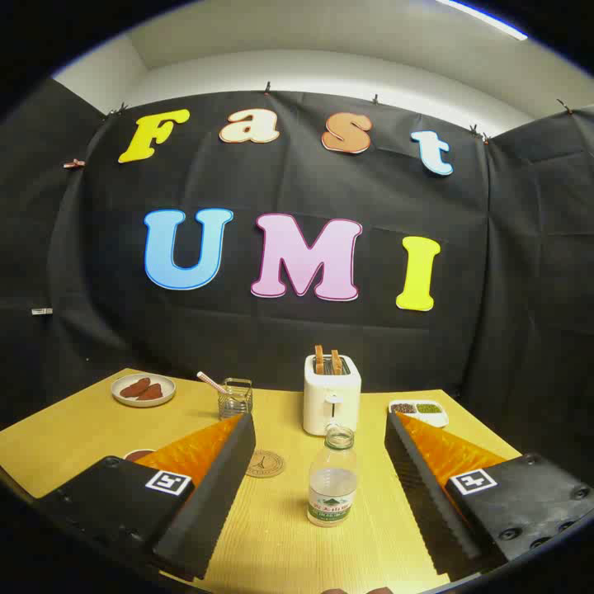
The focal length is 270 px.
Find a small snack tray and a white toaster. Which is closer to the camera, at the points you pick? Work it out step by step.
Small snack tray: pixel (417, 405), depth ≈ 68.9 cm
White toaster: pixel (333, 390), depth ≈ 52.4 cm
Comparison: 52.4 < 68.9
Answer: white toaster
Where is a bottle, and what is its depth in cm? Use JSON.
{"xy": [333, 471], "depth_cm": 24.4}
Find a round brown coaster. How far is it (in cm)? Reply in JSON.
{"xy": [267, 460], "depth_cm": 43.2}
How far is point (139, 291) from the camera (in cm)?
77.5
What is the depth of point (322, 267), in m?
0.85
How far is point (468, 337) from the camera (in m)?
0.96
